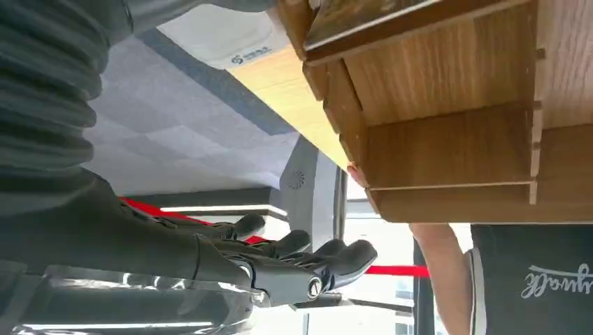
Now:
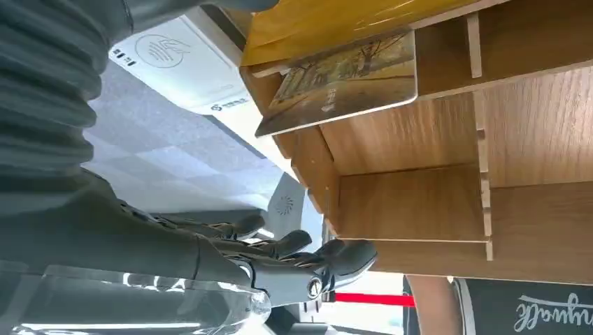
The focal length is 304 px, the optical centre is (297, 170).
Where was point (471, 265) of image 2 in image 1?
[510, 210]
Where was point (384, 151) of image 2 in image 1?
[418, 96]
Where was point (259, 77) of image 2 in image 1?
[292, 5]
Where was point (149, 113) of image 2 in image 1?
[157, 91]
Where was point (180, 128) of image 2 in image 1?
[188, 106]
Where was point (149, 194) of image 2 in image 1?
[161, 174]
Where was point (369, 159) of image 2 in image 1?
[401, 107]
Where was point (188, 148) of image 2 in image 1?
[197, 126]
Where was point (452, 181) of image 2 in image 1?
[492, 124]
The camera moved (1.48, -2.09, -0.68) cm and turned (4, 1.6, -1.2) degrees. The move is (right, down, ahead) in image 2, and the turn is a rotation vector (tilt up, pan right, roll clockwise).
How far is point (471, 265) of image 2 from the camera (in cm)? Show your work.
Match in image 1: (510, 210)
Lens distortion: small
Without the rotation = (510, 210) rotated by (-4, -1.6, 1.2) degrees = (499, 235)
Parallax in y = 235 - 265 = -30 px
Pixels from centre = 235 - 170 = 65 px
Depth = (focal length × move down - pixels from centre × move ahead) / parallax = (304 × (-2.09) - 65 × (-0.68)) / (-30) = (-635.36 - (-44.2)) / (-30) = -591.16 / (-30) = 19.7 cm
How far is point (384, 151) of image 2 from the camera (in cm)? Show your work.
Match in image 1: (418, 96)
Lens distortion: small
Without the rotation = (418, 96) rotated by (-4, -1.6, 1.2) degrees = (408, 121)
Parallax in y = 121 - 151 = -30 px
Pixels from centre = 121 - 170 = -49 px
Depth = (focal length × move down - pixels from centre × move ahead) / parallax = (304 × (-2.09) - (-49) × (-0.68)) / (-30) = (-635.36 - 33.32) / (-30) = -668.68 / (-30) = 22.3 cm
